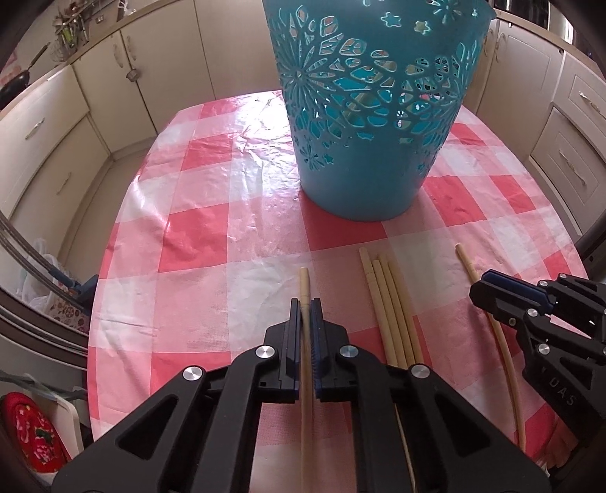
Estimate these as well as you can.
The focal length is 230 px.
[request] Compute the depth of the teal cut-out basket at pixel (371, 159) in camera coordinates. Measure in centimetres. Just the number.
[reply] 12.1
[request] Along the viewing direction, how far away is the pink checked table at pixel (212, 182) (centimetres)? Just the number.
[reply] 20.4
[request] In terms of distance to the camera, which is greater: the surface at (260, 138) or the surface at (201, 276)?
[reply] surface at (260, 138)
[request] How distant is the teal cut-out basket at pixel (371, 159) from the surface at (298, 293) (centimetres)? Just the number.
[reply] 9.2
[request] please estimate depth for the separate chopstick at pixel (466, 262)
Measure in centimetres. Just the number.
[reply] 14.8
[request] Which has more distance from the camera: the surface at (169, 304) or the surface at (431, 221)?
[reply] surface at (431, 221)
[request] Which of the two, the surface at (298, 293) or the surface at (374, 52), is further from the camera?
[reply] surface at (298, 293)
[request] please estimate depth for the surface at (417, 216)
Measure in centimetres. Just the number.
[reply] 17.5
